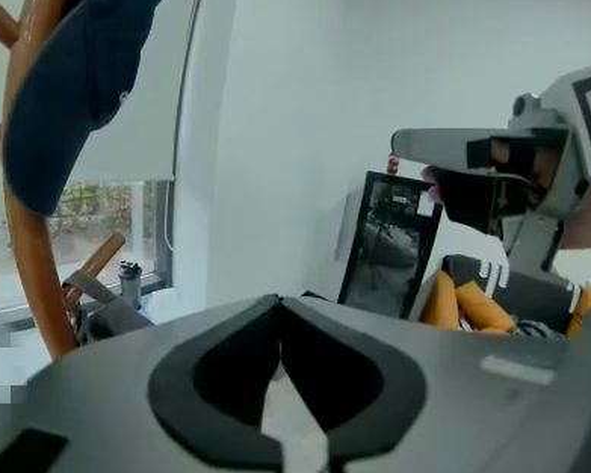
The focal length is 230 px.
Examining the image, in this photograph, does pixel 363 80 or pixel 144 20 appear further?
pixel 363 80

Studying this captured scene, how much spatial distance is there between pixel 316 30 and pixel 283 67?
1.397 feet

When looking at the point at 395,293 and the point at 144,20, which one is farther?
the point at 395,293

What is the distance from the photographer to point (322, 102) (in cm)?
115.5

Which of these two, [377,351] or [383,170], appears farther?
[383,170]

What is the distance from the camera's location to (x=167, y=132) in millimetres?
690

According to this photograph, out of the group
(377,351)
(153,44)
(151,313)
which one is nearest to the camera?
(377,351)

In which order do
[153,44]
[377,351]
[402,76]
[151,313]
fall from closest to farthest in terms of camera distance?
[377,351], [153,44], [151,313], [402,76]

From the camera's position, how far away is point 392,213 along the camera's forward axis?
1129 mm

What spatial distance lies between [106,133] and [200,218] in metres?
0.430

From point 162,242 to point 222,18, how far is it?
0.938 metres

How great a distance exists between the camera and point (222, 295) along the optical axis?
3.037ft

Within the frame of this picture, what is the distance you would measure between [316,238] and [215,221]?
911 mm

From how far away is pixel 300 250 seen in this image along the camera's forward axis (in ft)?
4.602

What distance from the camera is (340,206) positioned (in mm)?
1600

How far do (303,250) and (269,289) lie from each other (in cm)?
33.5

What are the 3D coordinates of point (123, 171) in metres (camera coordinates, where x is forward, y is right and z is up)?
(0.610, -0.571, 0.194)

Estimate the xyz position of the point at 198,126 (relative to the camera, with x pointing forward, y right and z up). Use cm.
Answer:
(68.9, -34.0, 38.1)

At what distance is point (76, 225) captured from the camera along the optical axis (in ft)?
2.348

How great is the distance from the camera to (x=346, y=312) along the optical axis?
0.100 m

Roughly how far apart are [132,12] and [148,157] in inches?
29.09

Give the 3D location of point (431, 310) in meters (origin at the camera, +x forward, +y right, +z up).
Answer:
(1.084, 0.673, -0.388)

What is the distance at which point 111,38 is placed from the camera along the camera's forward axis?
0.078 meters
